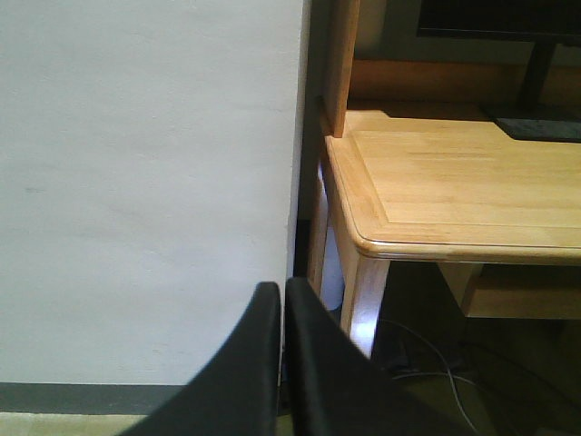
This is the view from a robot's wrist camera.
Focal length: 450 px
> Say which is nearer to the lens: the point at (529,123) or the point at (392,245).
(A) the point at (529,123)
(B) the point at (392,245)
(B) the point at (392,245)
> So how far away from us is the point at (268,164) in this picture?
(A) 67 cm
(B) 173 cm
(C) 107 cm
(A) 67 cm
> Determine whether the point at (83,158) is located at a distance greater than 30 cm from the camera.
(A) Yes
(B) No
(A) Yes
